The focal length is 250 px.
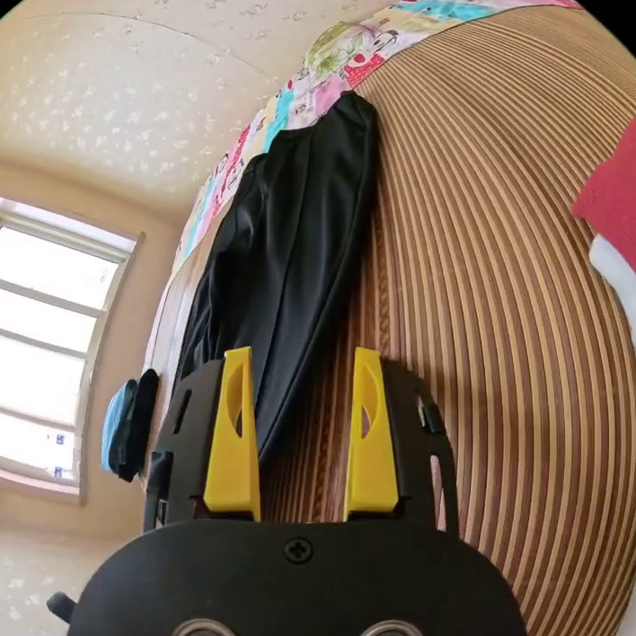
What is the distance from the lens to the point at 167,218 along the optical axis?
1.817 meters

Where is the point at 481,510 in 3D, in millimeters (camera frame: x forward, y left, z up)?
(94, -94, -100)

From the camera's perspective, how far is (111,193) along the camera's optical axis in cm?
146.9

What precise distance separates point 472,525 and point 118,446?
917mm

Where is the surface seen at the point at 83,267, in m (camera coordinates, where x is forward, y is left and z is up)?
(1.421, 1.816, 0.487)

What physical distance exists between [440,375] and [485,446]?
0.163ft

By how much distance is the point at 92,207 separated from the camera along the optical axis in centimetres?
136.5

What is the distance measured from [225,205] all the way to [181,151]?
1.021 meters

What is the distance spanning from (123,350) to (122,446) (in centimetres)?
110.0

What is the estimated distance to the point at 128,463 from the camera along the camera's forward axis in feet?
1.858

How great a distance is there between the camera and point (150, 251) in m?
1.660

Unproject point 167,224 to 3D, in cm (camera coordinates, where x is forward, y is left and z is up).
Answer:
(180.3, 122.4, 82.7)

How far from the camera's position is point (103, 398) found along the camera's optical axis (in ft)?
4.016

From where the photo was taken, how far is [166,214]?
1770 millimetres

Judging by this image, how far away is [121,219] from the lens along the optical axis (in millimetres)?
1536

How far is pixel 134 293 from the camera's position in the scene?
4.988 ft
